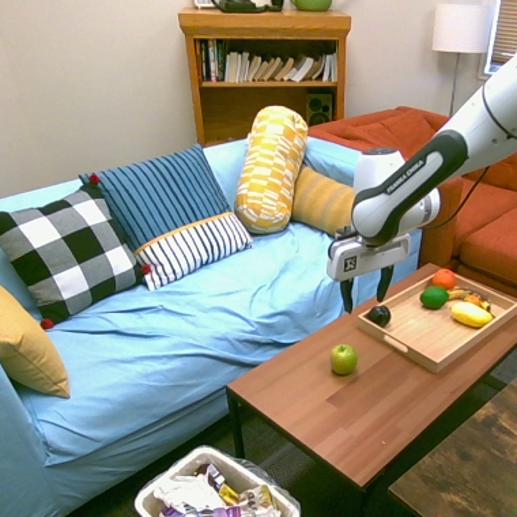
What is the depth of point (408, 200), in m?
0.880
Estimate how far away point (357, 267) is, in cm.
111.9
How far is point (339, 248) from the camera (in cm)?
107.7
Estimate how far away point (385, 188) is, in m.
0.897
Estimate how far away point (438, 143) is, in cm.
81.6
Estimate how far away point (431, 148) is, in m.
0.825
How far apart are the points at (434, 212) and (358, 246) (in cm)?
17.1
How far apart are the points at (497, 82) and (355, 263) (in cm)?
45.1
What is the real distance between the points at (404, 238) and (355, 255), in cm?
12.6
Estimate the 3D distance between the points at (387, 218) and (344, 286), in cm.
26.8
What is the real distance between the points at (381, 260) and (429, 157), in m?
0.345
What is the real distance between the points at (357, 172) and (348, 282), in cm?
22.8
